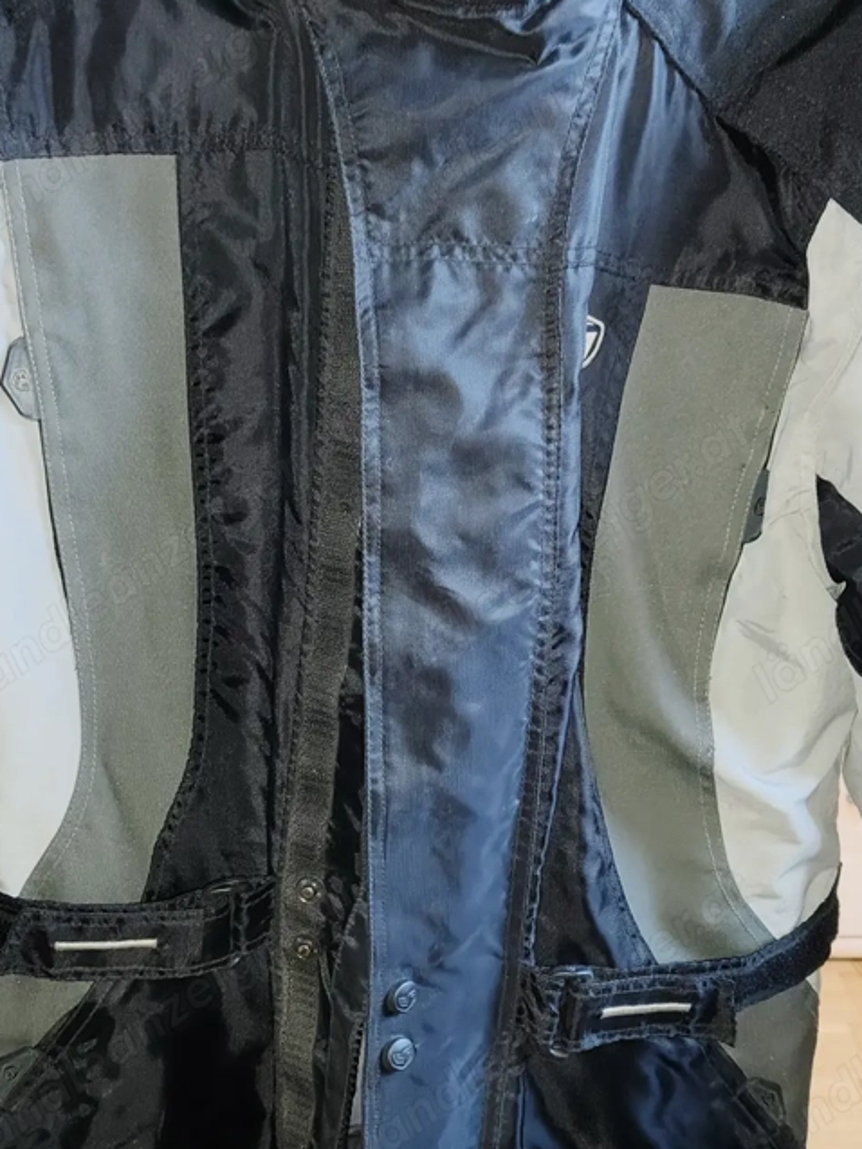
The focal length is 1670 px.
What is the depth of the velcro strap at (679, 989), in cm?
83.7
